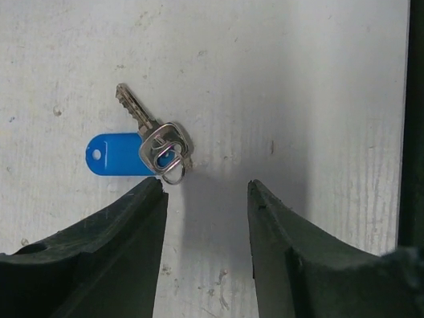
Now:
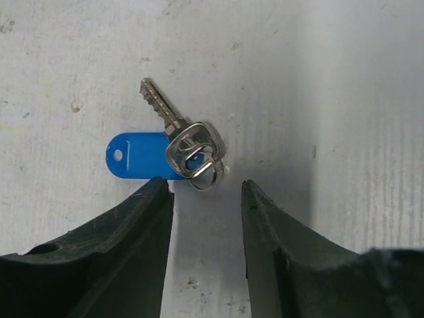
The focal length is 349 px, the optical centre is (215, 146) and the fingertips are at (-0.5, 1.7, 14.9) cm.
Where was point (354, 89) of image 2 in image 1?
[306, 90]
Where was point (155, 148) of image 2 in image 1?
[130, 148]
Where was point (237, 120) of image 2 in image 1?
[203, 120]
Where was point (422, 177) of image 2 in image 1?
[366, 168]
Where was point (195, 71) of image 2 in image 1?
[165, 76]
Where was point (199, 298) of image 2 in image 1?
[173, 283]
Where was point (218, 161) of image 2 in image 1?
[187, 157]
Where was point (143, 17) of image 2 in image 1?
[117, 27]
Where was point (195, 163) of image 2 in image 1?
[166, 160]
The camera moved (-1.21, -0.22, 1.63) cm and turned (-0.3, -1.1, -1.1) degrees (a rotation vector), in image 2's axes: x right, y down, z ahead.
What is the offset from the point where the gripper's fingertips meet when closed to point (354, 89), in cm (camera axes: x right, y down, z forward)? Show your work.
In image 1: (306, 90)
Lens distortion: small
With the camera's turn undone = (306, 90) rotated by (0.3, 1.1, 1.1) degrees = (314, 90)
Parallax in x = 314 - 354 = -40 px
Pixels from centre = 314 - 215 = 99 px
Depth = (focal length × move right - pixels from centre × move ahead) / parallax = (349 × (-1.21) - 99 × 1.63) / (-40) = (-422.29 - 161.37) / (-40) = -583.66 / (-40) = 14.6 cm
Right of the camera = (x - centre x) × depth / focal length = (354 - 215) × 14.6 / 349 = 5.8 cm
Down from the camera = (y - centre y) × depth / focal length = (89 - 146) × 14.6 / 349 = -2.4 cm
Offset = (right, down, depth) - fingertips = (5.8, -2.4, 14.6) - (-0.5, 1.7, 14.9) = (6.3, -4.1, -0.3) cm
Would the fingertips close on that exact spot? no
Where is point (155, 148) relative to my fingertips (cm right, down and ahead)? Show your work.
In image 1: (130, 148)
Lens distortion: small
With the camera's turn undone = (130, 148) rotated by (0.3, 1.1, 1.1) degrees = (137, 145)
Parallax in x = 137 - 155 = -18 px
Pixels from centre = 137 - 215 = -78 px
Depth = (focal length × move right - pixels from centre × move ahead) / parallax = (349 × (-1.21) - (-78) × 1.63) / (-18) = (-422.29 - (-127.14)) / (-18) = -295.15 / (-18) = 16.4 cm
Right of the camera = (x - centre x) × depth / focal length = (155 - 215) × 16.4 / 349 = -2.8 cm
Down from the camera = (y - centre y) × depth / focal length = (148 - 146) × 16.4 / 349 = 0.1 cm
Offset = (right, down, depth) - fingertips = (-2.8, 0.1, 16.4) - (-0.5, 1.7, 14.9) = (-2.3, -1.6, 1.5) cm
Would the fingertips close on that exact spot? no
